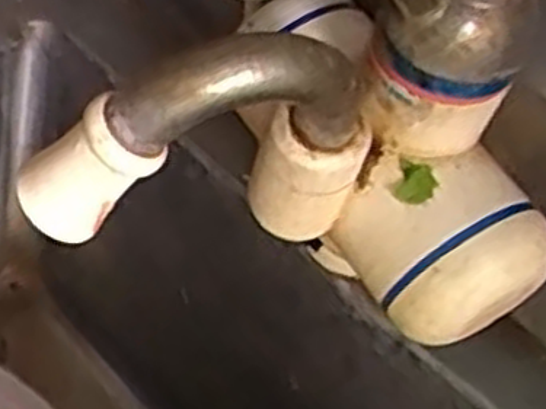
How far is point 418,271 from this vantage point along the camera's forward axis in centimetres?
35.7

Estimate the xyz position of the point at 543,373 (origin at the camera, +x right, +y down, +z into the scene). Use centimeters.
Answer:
(11.1, 7.0, 45.4)

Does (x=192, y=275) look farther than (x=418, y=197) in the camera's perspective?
Yes

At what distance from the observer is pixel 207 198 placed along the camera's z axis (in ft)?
1.628

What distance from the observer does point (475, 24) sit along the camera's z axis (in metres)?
0.316

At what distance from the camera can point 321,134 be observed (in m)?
0.331

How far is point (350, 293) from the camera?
0.451 meters

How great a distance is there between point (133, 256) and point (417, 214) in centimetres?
26.4

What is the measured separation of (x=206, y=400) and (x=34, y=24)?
24.4cm

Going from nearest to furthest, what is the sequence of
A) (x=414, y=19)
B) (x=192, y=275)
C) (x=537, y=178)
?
(x=414, y=19), (x=537, y=178), (x=192, y=275)

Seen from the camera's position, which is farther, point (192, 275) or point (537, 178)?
point (192, 275)

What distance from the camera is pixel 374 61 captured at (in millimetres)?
343

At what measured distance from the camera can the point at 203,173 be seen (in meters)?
0.490

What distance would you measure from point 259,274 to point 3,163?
0.183 m

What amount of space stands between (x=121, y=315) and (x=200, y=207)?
14.5 cm

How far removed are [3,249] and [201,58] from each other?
400 mm

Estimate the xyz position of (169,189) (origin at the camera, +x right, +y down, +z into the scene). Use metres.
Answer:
(-0.055, -0.007, 0.522)

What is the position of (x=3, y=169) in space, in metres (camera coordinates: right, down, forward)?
(-0.162, -0.020, 0.579)

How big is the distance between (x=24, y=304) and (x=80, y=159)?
396mm

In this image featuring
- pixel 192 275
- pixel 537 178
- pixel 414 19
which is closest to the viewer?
pixel 414 19

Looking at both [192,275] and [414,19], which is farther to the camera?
[192,275]

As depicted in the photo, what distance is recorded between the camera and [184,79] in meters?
0.289

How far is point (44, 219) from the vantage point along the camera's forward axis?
31.7cm
